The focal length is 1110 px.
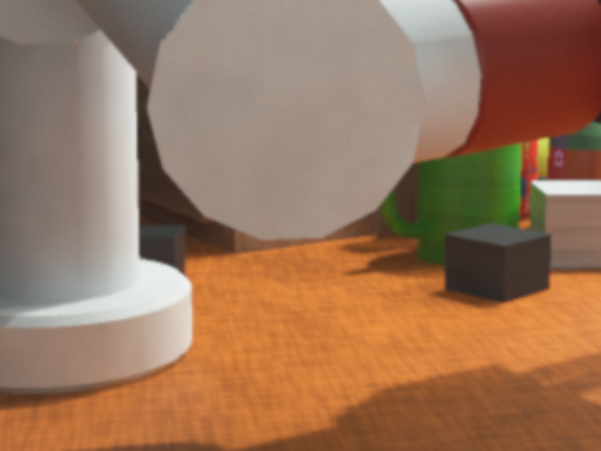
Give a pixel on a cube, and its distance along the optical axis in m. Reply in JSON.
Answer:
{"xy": [578, 223], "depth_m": 0.712}

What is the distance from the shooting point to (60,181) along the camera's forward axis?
0.508m

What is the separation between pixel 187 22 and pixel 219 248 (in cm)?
43.2

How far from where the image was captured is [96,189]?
51.6 cm

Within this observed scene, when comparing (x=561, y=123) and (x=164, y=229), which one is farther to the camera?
(x=164, y=229)

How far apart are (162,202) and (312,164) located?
0.472 m

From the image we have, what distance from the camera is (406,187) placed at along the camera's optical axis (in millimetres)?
832

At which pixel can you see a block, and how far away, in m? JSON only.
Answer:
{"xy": [498, 261], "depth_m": 0.636}

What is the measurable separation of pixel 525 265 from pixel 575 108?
0.205m

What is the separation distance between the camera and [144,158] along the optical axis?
2.802ft

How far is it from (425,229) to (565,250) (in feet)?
0.305

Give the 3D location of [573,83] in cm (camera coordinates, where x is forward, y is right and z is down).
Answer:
(44.6, 11.2, -5.8)

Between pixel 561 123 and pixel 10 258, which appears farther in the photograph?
pixel 10 258

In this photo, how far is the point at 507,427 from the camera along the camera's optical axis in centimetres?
45.5

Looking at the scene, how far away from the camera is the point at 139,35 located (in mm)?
417

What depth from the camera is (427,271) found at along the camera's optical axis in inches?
28.11

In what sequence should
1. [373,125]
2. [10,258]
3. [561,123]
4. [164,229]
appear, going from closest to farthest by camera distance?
[373,125]
[561,123]
[10,258]
[164,229]

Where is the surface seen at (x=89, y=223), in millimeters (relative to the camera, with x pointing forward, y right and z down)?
(517, -96, -1)

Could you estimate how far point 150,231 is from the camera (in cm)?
68.2
